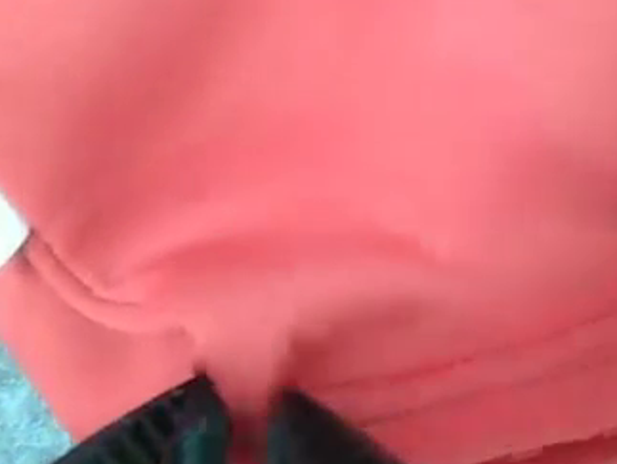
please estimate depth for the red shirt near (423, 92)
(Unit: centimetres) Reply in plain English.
The estimated depth of the red shirt near (423, 92) from the camera is 13.1 centimetres.
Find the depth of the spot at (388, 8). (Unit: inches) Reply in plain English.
The range from the camera to the spot at (388, 8) is 5.0 inches.
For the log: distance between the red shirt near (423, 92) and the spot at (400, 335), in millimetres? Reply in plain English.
In the real scene, the red shirt near (423, 92) and the spot at (400, 335) are separated by 39 millimetres, point to point.
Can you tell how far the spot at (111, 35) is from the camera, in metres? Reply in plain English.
The range from the camera to the spot at (111, 35) is 0.122 metres.
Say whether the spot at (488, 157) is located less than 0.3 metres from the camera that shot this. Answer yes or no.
Yes.
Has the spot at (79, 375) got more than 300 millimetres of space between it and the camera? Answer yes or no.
No.
